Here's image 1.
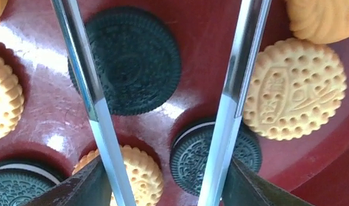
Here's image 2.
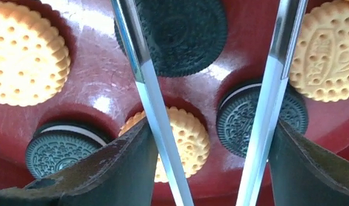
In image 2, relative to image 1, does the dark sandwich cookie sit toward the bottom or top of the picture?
Top

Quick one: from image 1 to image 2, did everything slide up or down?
Up

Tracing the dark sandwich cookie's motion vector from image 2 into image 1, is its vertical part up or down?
Down

